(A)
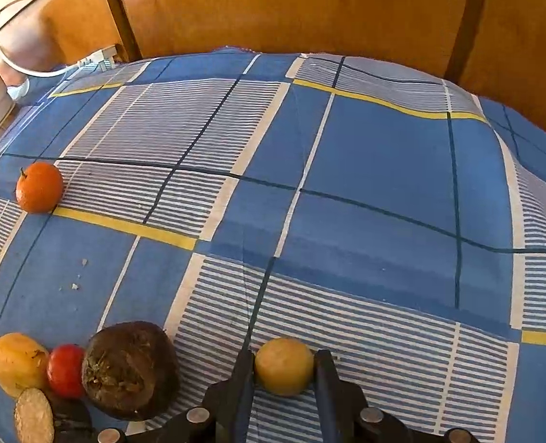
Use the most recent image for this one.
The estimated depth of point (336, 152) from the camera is 7.0 inches.
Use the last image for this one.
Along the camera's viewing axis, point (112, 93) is 10.2 inches out.
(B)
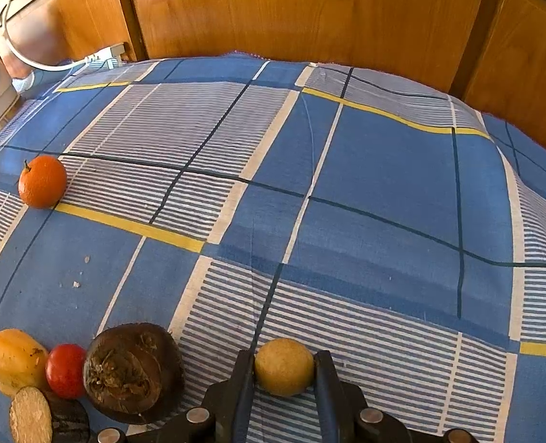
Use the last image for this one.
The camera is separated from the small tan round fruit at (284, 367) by 3.9 inches.
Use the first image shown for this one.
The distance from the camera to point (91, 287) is 5.5 inches.
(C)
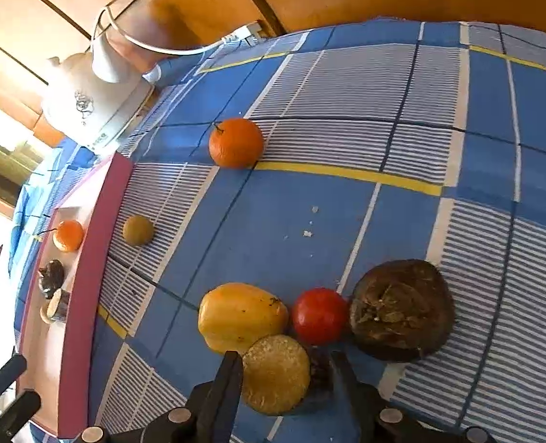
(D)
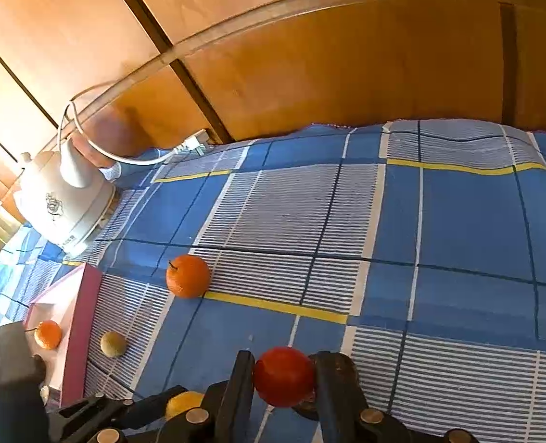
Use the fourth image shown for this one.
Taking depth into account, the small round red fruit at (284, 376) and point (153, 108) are 17.8 inches apart.
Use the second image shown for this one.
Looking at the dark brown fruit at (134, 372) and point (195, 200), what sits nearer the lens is the dark brown fruit at (134, 372).
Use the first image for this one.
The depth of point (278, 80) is 8.9 inches.
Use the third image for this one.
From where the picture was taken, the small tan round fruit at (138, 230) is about 8.8 inches away.
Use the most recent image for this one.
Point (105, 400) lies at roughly 6.5 inches from the camera.
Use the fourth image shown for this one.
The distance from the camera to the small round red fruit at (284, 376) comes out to 3.9 inches.
